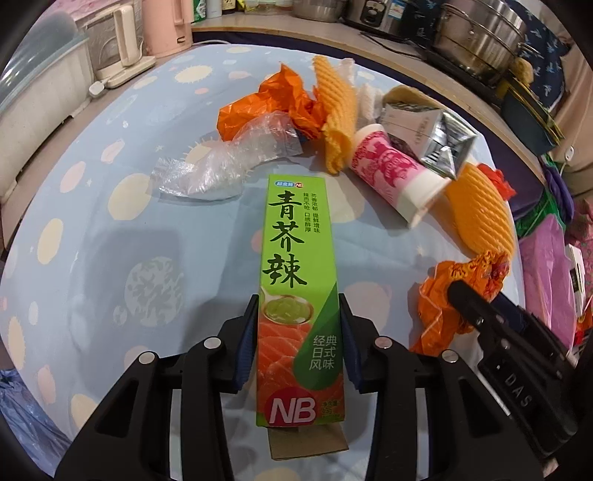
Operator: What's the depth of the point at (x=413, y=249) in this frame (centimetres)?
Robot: 17.9
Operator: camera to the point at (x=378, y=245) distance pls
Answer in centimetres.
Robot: 17.5
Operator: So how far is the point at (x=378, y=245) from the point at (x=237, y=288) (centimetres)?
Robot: 11.2
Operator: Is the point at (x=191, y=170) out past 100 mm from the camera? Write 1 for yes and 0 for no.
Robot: 1
